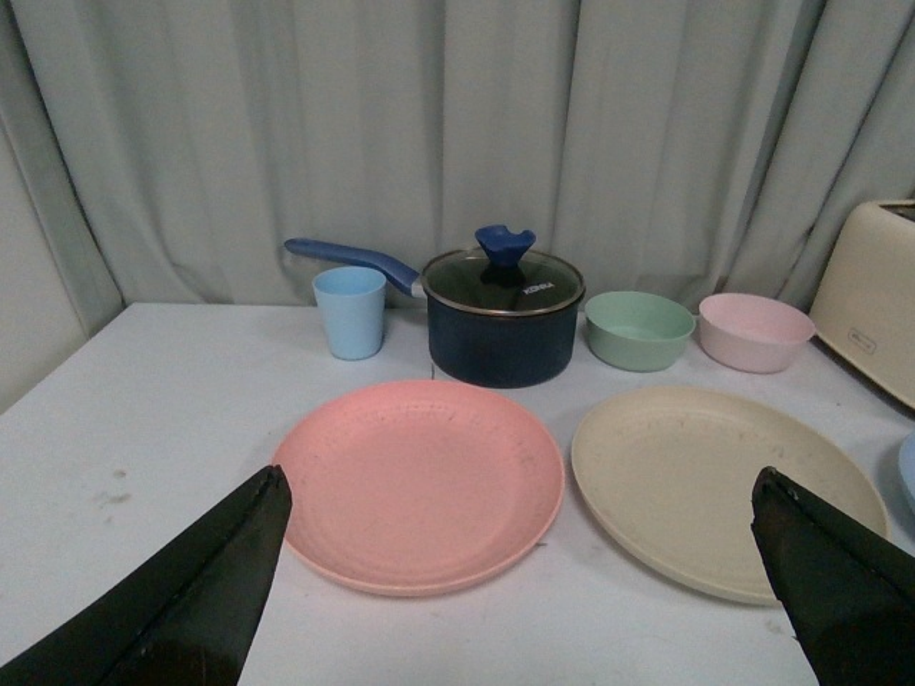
A gripper closing on the green bowl near <634, 317> needs an opening of about 110 millimetres.
Comparing how far the pink plate near <426, 485> and the green bowl near <634, 317> are from the camera, the nearer is the pink plate.
The distance from the camera to the beige plate near <668, 458> comes out to 486 millimetres.
